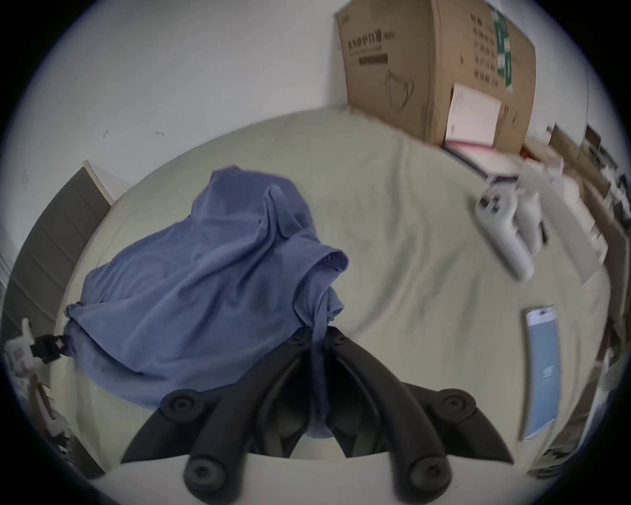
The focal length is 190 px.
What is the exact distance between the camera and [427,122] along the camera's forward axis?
31.1 centimetres

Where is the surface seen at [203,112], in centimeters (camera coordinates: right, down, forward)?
(-51.3, -64.4, 59.3)

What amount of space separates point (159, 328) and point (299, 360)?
18.9cm

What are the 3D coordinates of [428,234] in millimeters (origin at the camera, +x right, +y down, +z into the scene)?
(128, -21, 186)

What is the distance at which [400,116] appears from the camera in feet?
1.294

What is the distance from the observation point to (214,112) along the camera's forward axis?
61.2 centimetres

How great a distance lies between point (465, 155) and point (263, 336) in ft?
1.606

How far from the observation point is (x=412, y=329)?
0.133 meters

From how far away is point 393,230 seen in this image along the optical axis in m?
0.195

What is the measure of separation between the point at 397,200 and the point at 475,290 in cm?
14.5

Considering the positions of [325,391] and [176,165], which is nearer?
[325,391]

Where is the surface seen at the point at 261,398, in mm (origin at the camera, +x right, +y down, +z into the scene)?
(-19, 50, 50)

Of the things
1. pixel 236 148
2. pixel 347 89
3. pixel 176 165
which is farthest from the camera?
pixel 347 89

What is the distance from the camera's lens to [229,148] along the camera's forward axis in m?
0.490

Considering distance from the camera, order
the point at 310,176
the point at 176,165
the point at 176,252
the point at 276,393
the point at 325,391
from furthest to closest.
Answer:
the point at 176,165
the point at 310,176
the point at 176,252
the point at 325,391
the point at 276,393

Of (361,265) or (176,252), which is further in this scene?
(176,252)

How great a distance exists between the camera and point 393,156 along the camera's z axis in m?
0.302

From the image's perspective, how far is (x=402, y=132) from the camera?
392 mm

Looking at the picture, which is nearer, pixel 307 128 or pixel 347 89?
pixel 307 128

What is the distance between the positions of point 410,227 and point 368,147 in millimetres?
233

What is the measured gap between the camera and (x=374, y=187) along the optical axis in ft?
0.808

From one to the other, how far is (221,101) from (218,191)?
738 mm

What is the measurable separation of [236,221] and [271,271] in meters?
0.090
